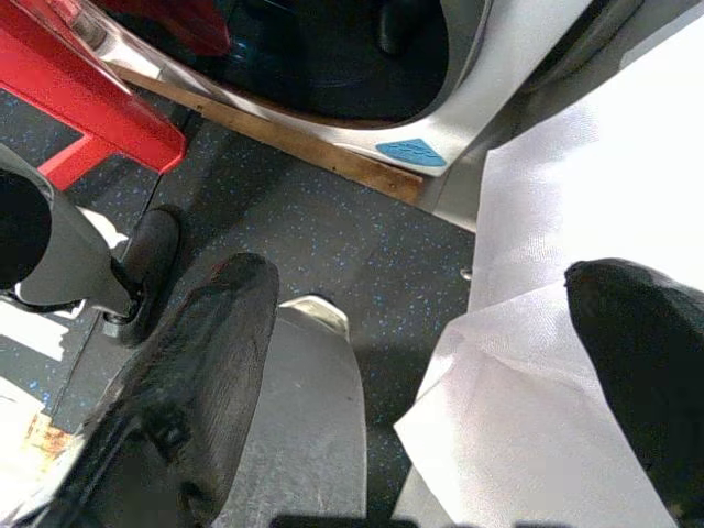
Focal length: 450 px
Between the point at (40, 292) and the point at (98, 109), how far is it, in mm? 251 mm
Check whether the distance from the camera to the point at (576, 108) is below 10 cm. No
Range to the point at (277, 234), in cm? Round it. 65 cm
